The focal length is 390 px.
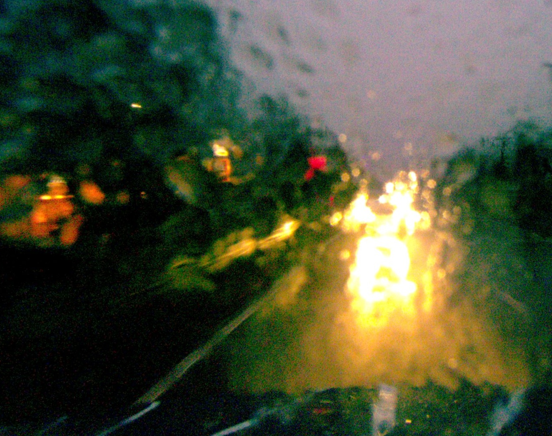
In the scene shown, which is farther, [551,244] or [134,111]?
[551,244]

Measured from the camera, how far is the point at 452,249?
9476 millimetres

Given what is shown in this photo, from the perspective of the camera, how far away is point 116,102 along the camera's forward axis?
18.6ft

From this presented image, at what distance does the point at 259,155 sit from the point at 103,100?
14938 mm

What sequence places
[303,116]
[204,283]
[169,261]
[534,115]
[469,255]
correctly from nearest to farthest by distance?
1. [204,283]
2. [469,255]
3. [303,116]
4. [169,261]
5. [534,115]

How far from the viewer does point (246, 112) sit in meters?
9.56

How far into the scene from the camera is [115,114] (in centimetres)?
557

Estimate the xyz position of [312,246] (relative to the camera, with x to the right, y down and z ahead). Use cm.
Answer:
(122, 87, 1214)

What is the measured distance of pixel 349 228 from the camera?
16.8m

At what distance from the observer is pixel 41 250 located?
19.8 metres

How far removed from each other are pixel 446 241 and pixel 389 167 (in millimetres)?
5205

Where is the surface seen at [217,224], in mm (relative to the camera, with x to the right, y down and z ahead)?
(-4745, 570, 39701)

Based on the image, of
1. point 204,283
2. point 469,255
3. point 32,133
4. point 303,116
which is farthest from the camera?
point 303,116

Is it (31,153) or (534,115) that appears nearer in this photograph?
(31,153)

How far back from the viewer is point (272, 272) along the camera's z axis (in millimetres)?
9071

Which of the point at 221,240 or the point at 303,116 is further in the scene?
the point at 221,240

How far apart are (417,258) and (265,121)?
1419 centimetres

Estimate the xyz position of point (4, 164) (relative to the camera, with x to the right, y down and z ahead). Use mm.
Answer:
(-4916, -1075, 9309)

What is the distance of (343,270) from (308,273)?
2.32 feet

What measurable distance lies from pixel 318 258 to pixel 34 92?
6771mm

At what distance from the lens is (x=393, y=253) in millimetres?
15286

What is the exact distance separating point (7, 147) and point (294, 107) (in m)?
13.2

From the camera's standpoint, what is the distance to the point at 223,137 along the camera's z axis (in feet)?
32.1
